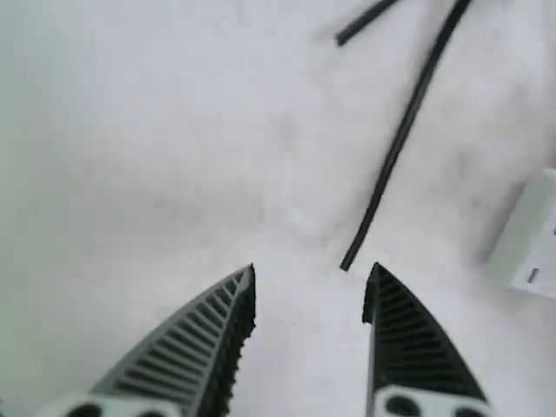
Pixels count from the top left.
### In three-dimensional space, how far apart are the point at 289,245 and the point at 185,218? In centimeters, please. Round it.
Around 5 centimeters

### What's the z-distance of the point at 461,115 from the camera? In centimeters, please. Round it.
Around 15 centimeters

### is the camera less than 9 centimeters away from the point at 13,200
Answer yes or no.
No

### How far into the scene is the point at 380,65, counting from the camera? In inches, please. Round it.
Around 6 inches

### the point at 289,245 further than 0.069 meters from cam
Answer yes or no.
Yes

